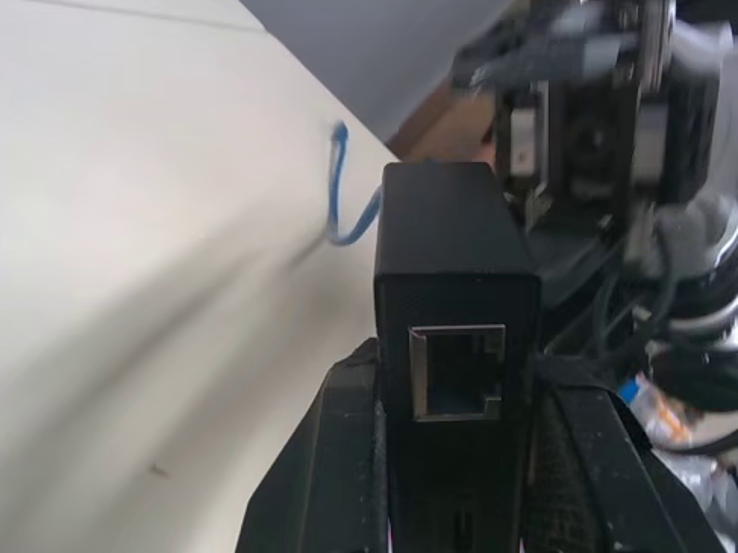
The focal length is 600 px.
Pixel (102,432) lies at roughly 18.4 cm from the camera.
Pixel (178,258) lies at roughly 27.2 cm from the camera.
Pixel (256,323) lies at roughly 28.2 cm from the camera.
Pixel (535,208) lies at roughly 17.4 cm from the camera.
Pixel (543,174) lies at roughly 16.9 cm from the camera.
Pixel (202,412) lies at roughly 21.8 cm from the camera.
